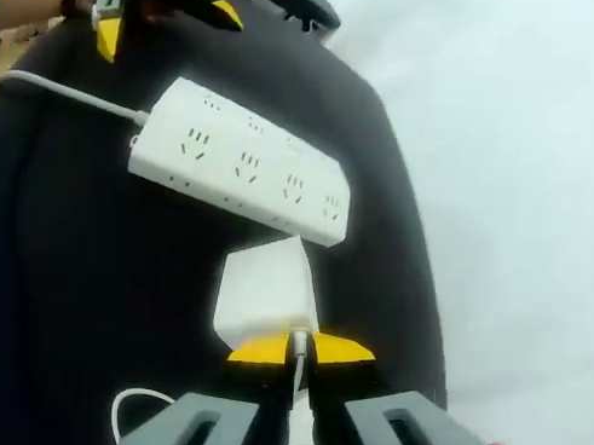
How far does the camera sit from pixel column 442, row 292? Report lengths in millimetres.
The camera is separated from pixel column 442, row 292 by 408 mm.
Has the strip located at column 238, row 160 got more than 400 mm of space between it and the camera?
Nope
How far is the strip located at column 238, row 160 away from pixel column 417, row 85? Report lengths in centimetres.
Between the strip located at column 238, row 160 and pixel column 417, row 85, the distance is 62.8 cm.
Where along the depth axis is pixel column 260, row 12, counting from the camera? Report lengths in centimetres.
The camera is separated from pixel column 260, row 12 by 43.3 cm.
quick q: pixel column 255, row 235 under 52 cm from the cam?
Yep
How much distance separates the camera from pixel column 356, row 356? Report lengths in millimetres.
The estimated depth of pixel column 356, row 356 from the camera is 84 mm.
